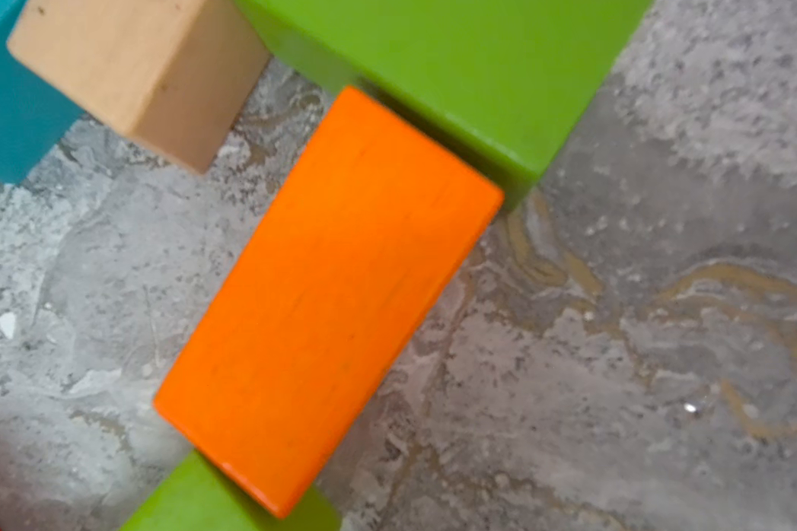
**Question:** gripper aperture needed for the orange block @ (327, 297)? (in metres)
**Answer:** About 0.030 m

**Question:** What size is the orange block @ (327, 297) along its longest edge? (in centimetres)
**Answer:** About 6.0 cm

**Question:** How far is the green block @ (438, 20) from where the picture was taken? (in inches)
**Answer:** About 3.0 in

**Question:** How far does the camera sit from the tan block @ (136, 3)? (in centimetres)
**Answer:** About 8.7 cm

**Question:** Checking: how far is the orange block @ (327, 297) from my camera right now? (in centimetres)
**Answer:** About 8.2 cm

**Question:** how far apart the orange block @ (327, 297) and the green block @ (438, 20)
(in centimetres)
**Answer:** About 4.3 cm

